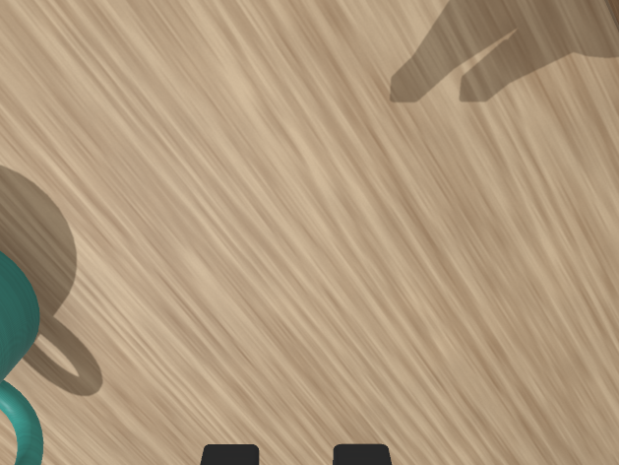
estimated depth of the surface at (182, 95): 21.0 cm.
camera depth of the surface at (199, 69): 20.7 cm.
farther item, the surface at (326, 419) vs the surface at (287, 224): The surface at (326, 419).
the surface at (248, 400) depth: 25.8 cm.
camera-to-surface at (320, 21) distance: 20.3 cm.
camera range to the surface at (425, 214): 22.9 cm.
